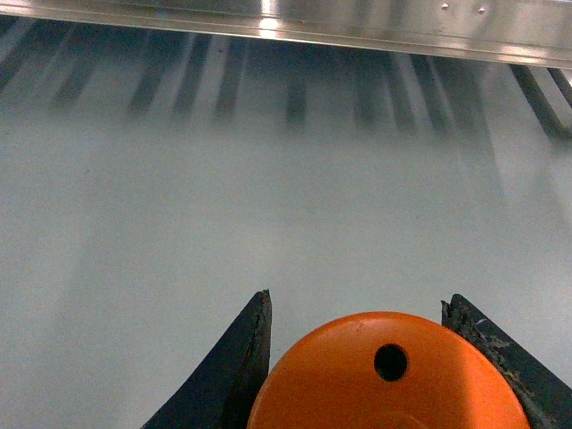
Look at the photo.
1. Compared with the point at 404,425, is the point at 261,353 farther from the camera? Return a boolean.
true
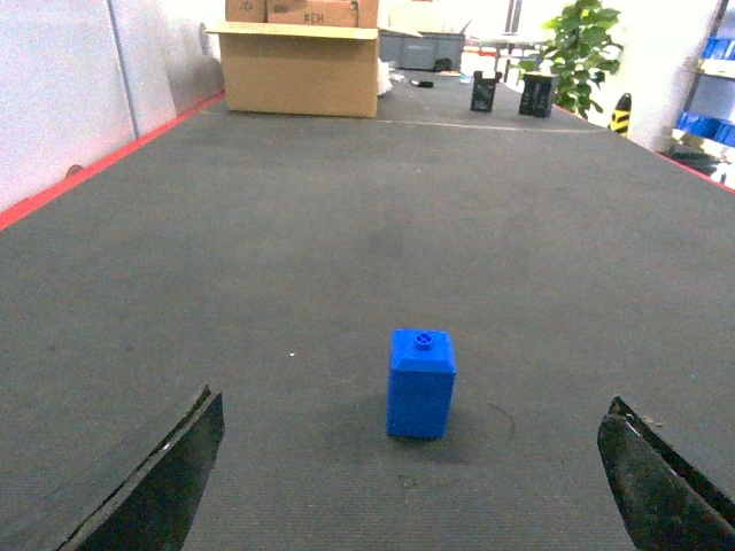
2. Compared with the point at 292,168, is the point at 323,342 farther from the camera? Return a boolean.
false
